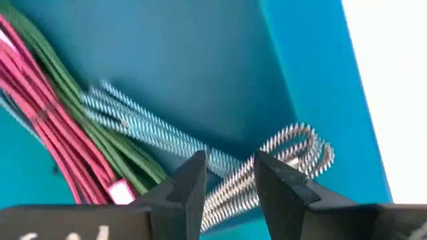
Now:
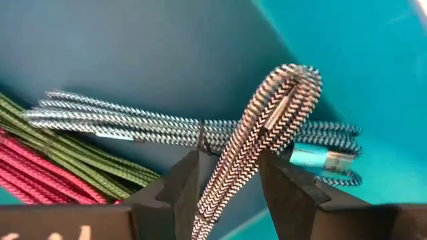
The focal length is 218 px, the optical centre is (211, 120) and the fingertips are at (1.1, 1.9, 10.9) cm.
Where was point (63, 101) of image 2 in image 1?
[109, 95]
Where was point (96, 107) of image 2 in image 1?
[133, 110]
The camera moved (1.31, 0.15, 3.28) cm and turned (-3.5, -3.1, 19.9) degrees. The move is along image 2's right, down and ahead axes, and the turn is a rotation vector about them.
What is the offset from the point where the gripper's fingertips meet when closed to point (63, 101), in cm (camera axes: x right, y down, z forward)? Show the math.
In image 1: (109, 95)
Lens distortion: small
Without the rotation = (109, 95) rotated by (3.5, 3.1, -19.9) degrees = (118, 116)
Disparity in x = 118 - 63 = 55 px
Pixels from centre = 118 - 211 = -93 px
Depth = (focal length * move right - pixels from centre * move ahead) / disparity = (218 * 1.31 - (-93) * 3.28) / 55 = (285.58 - (-305.04)) / 55 = 590.62 / 55 = 10.7 cm
Right of the camera: about -7.4 cm
Down from the camera: about -1.0 cm
Offset = (right, down, depth) - fingertips = (-7.4, -1.0, 10.7) - (1.1, 1.9, 10.9) = (-8.5, -2.9, -0.2) cm
Is that point where the fingertips would close? no
